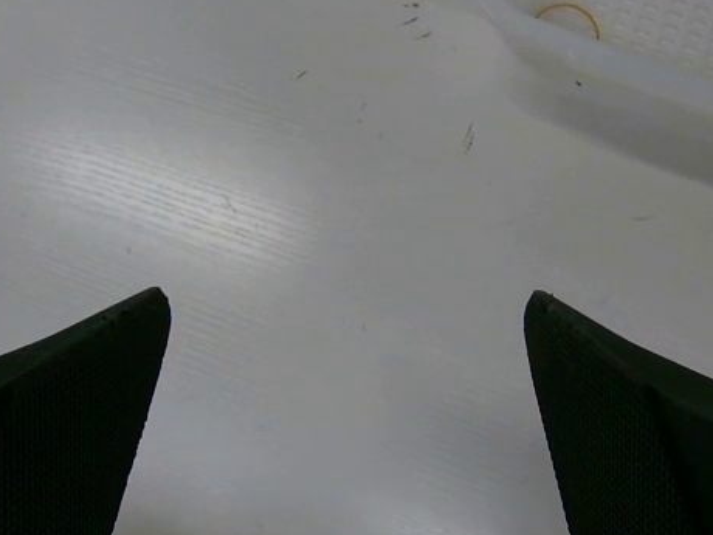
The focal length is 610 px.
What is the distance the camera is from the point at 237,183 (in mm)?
393

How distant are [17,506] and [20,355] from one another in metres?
0.02

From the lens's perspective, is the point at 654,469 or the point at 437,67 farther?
the point at 437,67

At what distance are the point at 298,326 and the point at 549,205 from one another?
0.18m

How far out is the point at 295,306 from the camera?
1.270 feet

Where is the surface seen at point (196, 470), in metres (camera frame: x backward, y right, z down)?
(-0.385, -0.099, 0.125)

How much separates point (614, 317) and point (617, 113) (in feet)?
0.43

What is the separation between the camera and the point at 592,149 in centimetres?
38.2

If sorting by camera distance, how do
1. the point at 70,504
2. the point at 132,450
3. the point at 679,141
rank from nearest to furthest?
the point at 70,504 → the point at 132,450 → the point at 679,141

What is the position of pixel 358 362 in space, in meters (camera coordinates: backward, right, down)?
(-0.383, 0.002, 0.058)

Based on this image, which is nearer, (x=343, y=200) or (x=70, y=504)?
(x=70, y=504)

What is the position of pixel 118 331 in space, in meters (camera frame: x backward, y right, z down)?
(-0.122, -0.047, 0.012)

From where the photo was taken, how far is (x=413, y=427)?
37.9 centimetres

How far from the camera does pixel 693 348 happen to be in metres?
0.37

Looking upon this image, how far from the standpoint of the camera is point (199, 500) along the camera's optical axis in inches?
15.13

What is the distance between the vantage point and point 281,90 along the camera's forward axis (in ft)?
1.29

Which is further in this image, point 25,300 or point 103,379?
point 25,300

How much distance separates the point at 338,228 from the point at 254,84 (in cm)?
11.1

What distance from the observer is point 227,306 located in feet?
1.28

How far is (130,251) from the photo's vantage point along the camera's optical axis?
39.4 cm

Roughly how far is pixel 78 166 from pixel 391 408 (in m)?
0.26

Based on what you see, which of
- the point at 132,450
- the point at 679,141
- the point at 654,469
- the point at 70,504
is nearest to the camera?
the point at 654,469

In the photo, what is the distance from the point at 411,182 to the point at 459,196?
0.104 feet
